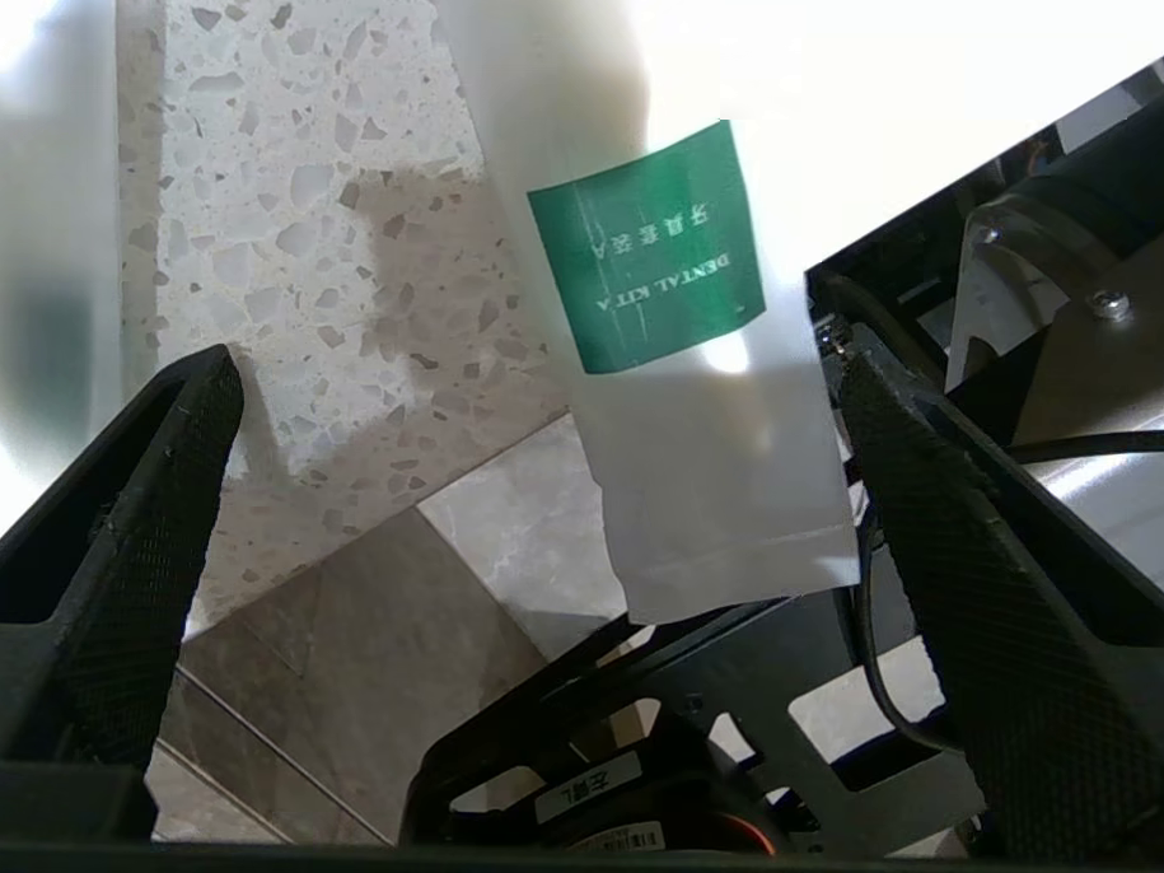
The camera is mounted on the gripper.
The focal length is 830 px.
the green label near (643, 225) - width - 1.1 inches
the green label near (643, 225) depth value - 4.2 inches
